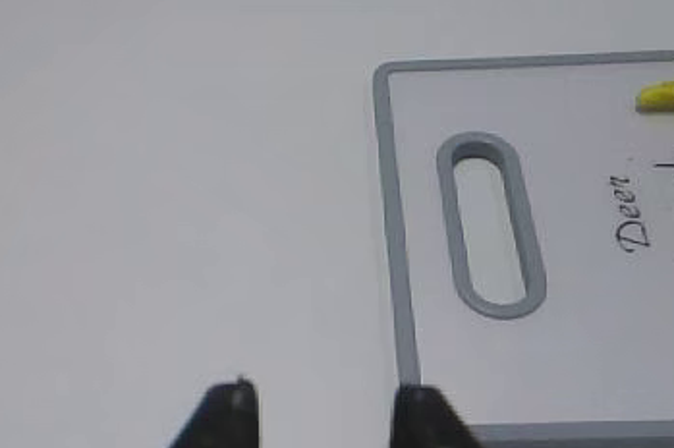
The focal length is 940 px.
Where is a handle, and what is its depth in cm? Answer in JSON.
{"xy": [462, 147], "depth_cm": 47.2}
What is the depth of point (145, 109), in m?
0.51
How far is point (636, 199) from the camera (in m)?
0.44
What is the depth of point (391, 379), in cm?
39.3
